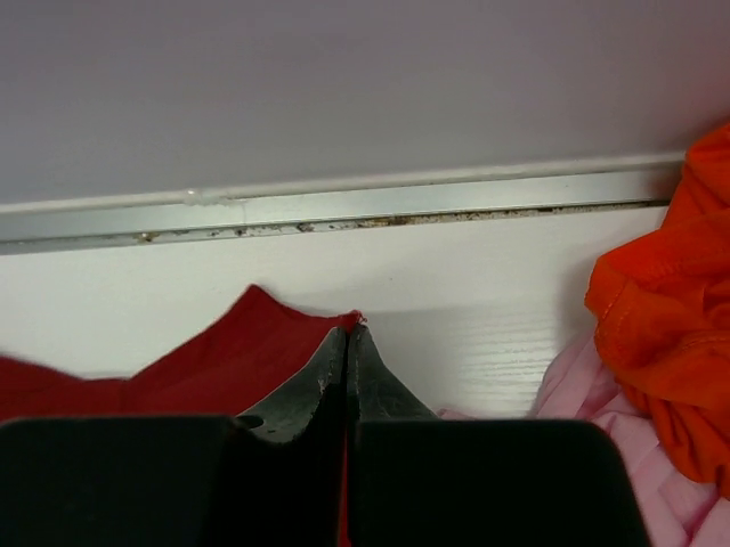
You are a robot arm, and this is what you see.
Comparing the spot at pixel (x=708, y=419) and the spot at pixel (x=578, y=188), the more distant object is the spot at pixel (x=578, y=188).
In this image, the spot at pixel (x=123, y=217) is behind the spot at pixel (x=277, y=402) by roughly 25.2 centimetres.
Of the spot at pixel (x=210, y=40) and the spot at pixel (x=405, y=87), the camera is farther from the spot at pixel (x=405, y=87).
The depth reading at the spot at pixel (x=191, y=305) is 30.8 centimetres.
